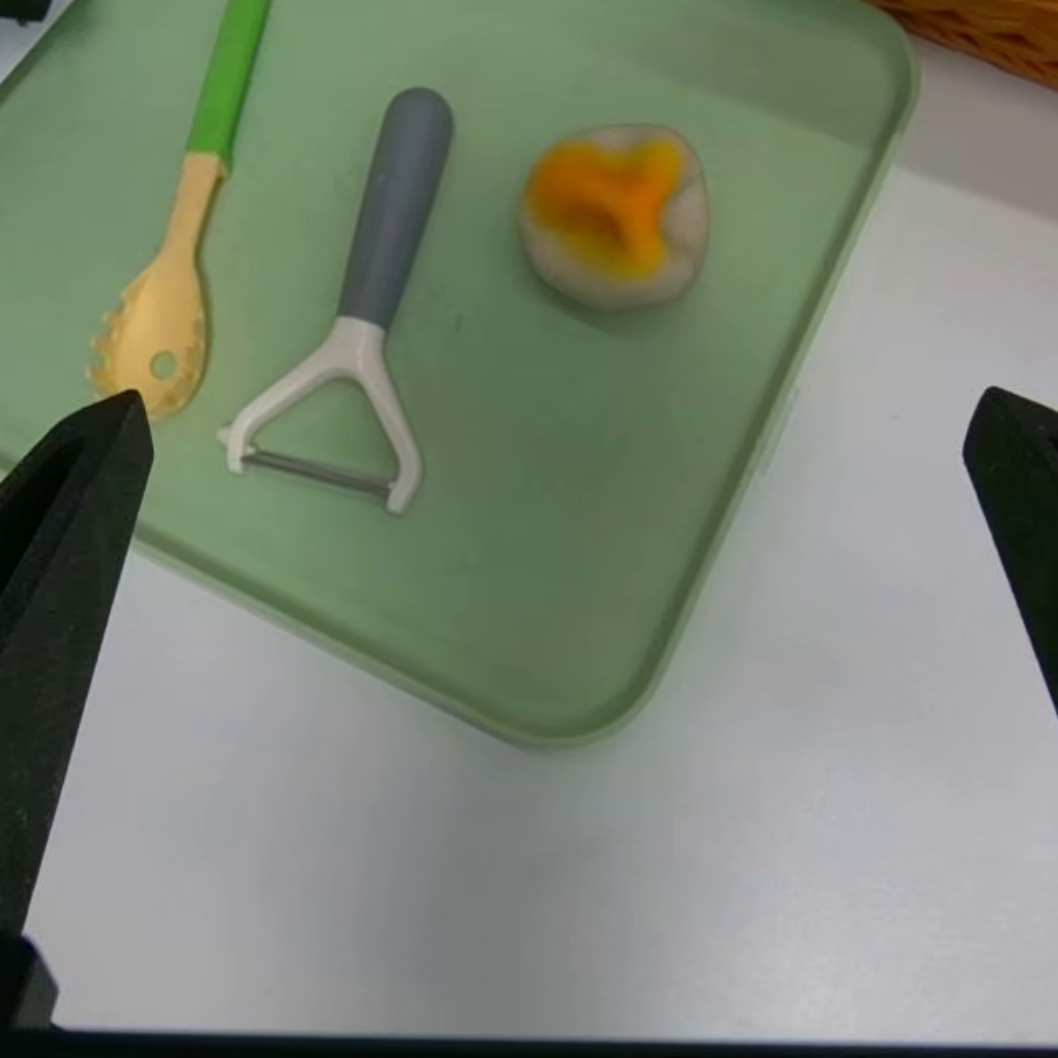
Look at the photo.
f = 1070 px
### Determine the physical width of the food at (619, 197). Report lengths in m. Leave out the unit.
0.06

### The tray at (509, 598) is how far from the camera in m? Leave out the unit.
0.34

